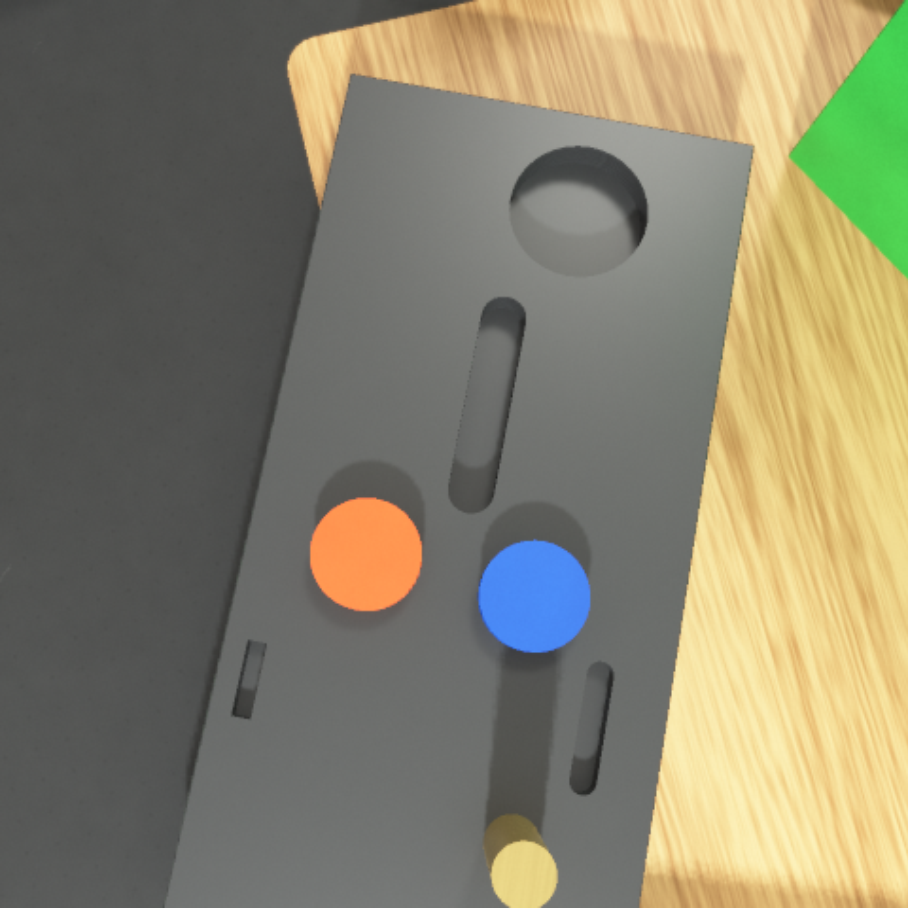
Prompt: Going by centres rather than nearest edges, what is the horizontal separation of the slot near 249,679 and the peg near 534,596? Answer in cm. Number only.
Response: 7.2

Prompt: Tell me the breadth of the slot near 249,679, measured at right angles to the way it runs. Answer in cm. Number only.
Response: 0.5

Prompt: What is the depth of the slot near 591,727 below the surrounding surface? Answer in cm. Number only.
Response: 0.6

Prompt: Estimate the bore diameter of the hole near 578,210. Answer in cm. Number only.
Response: 3.6

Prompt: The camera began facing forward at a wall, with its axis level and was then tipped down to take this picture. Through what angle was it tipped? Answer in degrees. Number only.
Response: 80

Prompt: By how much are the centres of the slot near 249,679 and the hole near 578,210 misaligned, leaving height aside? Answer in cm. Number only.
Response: 14.6

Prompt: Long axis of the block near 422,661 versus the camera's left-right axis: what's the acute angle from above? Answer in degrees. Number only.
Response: 79

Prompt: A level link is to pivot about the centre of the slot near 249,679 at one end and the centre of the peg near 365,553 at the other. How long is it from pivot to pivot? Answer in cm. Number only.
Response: 4.1

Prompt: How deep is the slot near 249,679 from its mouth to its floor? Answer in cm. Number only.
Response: 0.5

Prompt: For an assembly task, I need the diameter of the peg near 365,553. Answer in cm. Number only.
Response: 2.7

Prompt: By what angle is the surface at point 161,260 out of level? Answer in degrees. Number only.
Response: 0

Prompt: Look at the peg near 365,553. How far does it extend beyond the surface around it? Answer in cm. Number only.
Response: 0.7

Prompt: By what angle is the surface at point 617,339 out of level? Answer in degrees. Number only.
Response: 0

